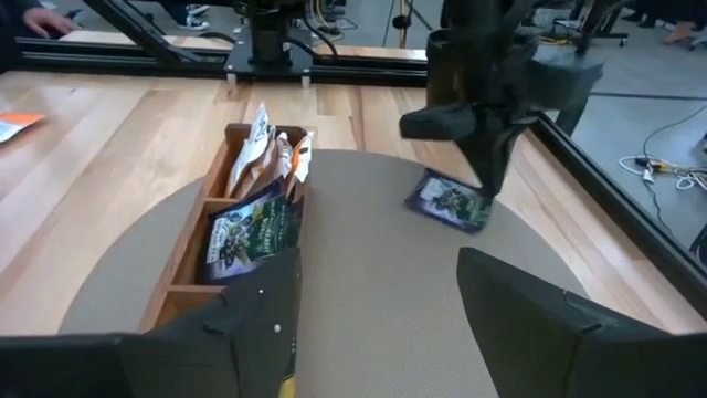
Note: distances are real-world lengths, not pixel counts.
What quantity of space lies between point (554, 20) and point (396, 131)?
4.267 metres

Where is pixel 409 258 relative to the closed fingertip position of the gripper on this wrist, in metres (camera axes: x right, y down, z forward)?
(0.038, 0.029, 0.190)

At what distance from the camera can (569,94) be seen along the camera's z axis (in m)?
0.263

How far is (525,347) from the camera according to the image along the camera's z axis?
75mm

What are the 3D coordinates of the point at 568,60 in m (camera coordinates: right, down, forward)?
(0.165, -0.107, 0.269)

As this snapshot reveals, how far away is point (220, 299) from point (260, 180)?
20.6 centimetres

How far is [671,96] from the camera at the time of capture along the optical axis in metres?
2.866

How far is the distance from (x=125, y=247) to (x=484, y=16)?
13.27 inches

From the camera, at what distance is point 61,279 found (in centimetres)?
25.7

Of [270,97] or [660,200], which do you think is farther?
[660,200]

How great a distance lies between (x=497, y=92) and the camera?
294 mm

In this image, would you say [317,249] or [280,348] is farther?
[317,249]

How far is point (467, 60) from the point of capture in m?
0.295

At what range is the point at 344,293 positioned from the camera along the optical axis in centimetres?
26.9

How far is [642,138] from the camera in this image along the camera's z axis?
7.529ft

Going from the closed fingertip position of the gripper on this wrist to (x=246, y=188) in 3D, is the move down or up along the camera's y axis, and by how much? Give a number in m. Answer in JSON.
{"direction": "up", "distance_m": 0.028}

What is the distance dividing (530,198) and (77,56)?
62.7cm

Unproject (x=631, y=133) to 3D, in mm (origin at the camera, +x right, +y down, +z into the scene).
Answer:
(1859, -453, 2350)

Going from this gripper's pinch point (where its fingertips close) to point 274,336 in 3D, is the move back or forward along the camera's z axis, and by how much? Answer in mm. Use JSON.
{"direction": "back", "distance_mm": 31}

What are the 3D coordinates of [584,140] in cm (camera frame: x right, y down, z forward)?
(145.9, -37.7, 221.4)

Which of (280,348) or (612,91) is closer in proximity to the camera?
(280,348)

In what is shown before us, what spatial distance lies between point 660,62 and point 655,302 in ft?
14.924

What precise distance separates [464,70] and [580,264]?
0.197m

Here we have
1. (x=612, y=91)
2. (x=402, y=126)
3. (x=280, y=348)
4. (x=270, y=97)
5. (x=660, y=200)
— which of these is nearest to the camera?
(x=280, y=348)

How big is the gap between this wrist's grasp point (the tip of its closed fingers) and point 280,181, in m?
0.144

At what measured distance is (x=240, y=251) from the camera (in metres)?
0.224

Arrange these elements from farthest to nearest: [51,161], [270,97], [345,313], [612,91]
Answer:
[612,91]
[270,97]
[51,161]
[345,313]
